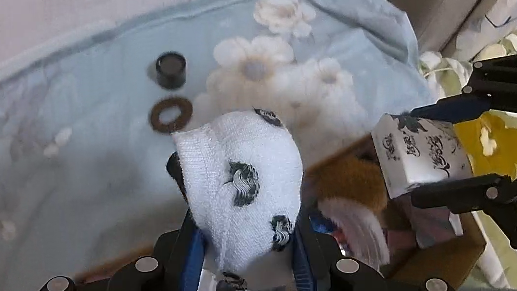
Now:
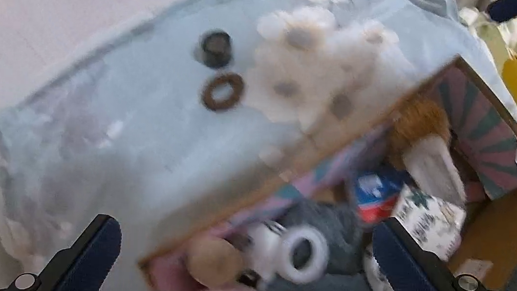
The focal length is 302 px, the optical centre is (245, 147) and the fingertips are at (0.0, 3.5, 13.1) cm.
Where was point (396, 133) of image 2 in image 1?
[329, 183]
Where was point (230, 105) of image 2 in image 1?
[176, 128]
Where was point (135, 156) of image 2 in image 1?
[79, 167]
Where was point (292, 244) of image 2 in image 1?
[217, 275]
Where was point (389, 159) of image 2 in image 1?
[318, 204]
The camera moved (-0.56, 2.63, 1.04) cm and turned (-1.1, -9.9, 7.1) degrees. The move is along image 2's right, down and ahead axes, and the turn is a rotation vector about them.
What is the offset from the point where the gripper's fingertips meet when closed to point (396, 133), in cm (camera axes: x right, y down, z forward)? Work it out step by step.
Match in image 1: (329, 183)
Lens distortion: large, but it has little effect on this depth
Without the rotation = (329, 183) rotated by (1.1, 9.9, -7.1) degrees = (392, 165)
Shift in y = 165 − 133 = 32 px
Pixels from centre = 165 − 147 = 18 px
Depth = (focal length × move down − pixels from centre × move ahead) ÷ shift = (302 × 2.63 − 18 × 1.04) ÷ 32 = (794.26 − 18.72) ÷ 32 = 775.54 ÷ 32 = 24.2 cm
Right of the camera ≈ 13.2 cm
Down from the camera ≈ -1.2 cm
Offset = (right, down, depth) − fingertips = (13.2, -1.2, 24.2) − (0.0, 3.5, 13.1) = (13.2, -4.7, 11.1) cm
Would the fingertips close on that exact spot? no
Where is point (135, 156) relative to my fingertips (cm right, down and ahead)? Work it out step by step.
Match in image 1: (79, 167)
Lens distortion: too large to triangulate
Depth by eye ≈ 32.3 cm
Right of the camera ≈ -12.4 cm
Down from the camera ≈ 1.0 cm
Offset = (right, down, depth) − fingertips = (-12.4, 1.0, 32.3) − (0.0, 3.5, 13.1) = (-12.4, -2.5, 19.2) cm
Would the fingertips close on that exact spot? no
